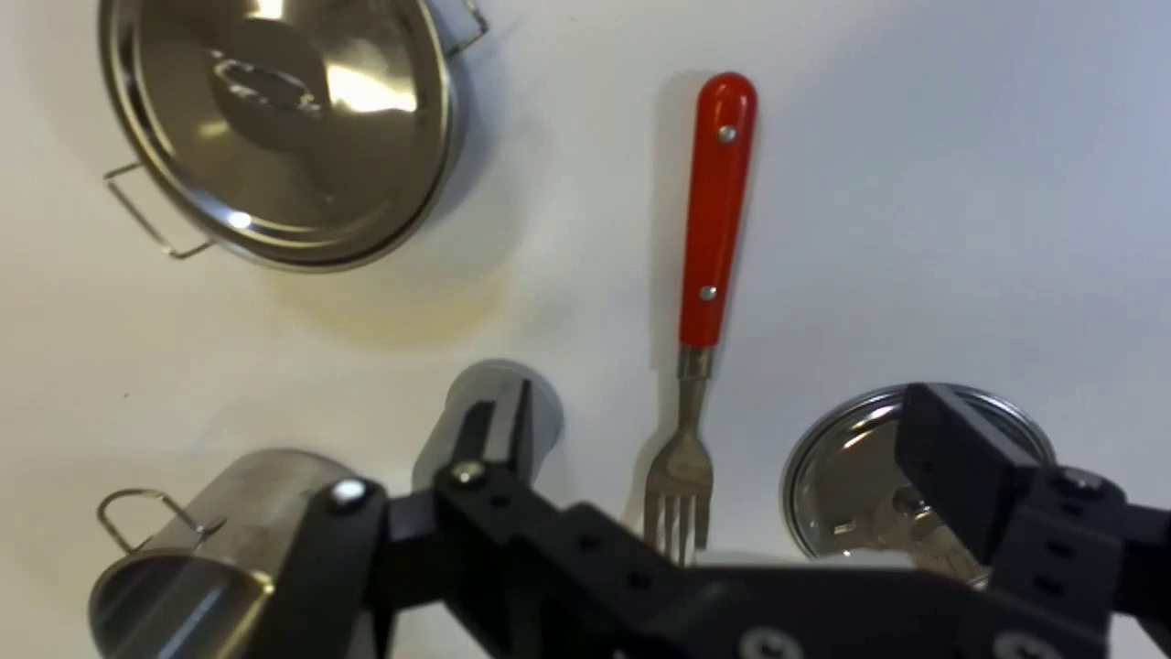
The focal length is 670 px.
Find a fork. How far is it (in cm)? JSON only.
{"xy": [677, 504], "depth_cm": 26.7}
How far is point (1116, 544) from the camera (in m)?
0.094
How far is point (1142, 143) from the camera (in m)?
0.205
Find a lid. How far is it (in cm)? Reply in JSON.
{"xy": [282, 94], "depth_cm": 19.7}
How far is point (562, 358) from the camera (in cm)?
25.5
